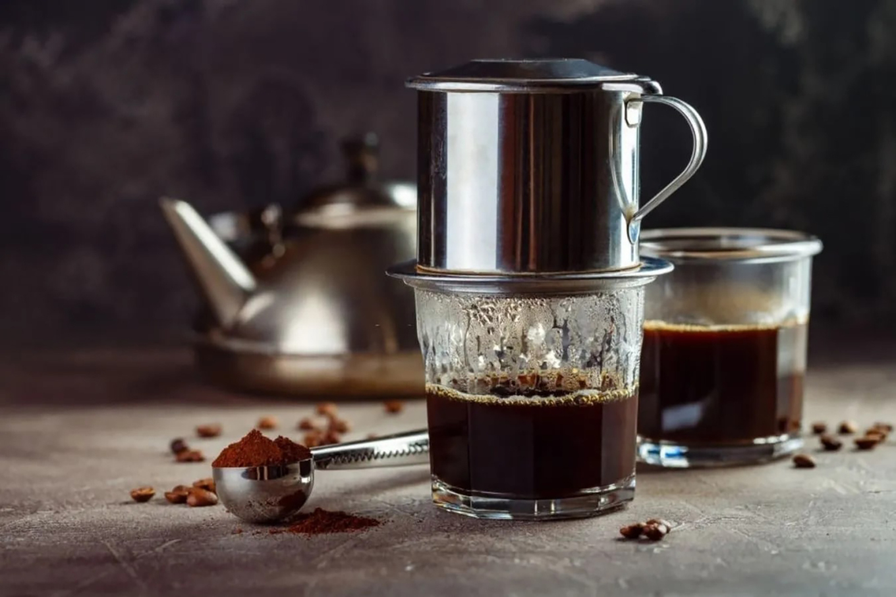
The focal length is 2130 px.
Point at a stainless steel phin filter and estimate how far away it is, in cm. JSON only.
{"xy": [534, 166], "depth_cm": 67.7}
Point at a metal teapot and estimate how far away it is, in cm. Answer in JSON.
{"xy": [308, 289], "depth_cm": 92.1}
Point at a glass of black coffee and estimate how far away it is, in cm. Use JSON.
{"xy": [724, 346], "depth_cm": 76.9}
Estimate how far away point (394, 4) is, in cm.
112.1
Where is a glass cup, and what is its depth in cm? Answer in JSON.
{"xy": [532, 400], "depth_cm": 68.8}
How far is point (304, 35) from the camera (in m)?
1.122
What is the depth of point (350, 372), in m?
0.909
